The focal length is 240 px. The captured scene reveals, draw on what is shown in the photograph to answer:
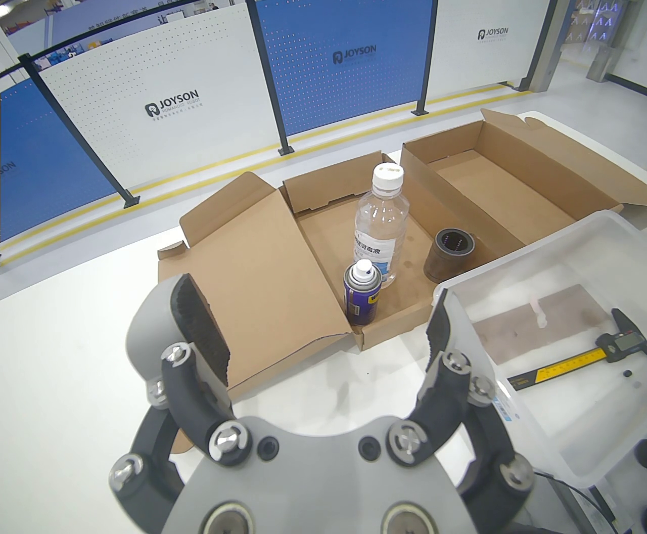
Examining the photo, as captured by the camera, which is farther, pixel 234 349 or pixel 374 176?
pixel 234 349

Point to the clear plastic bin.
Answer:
(531, 250)

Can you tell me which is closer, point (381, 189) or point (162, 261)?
point (381, 189)

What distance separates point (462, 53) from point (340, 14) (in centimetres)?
127.7

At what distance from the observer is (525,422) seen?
0.602 feet

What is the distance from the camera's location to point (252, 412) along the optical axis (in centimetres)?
29.6

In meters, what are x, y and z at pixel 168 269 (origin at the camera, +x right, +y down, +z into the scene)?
(-0.278, -0.015, 0.440)

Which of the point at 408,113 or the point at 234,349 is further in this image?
the point at 408,113

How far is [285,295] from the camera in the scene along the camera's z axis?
32.6cm

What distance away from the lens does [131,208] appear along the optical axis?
2031 millimetres

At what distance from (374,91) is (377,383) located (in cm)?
267.1

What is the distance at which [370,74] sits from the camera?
204.7 cm

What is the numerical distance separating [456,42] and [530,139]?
8.340ft

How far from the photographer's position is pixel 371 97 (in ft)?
7.234

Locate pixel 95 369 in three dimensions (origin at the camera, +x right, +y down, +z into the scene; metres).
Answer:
(-0.345, 0.142, 0.353)

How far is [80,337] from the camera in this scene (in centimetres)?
38.9

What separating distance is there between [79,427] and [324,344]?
14.53 inches

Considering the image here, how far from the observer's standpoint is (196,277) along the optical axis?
0.411 m
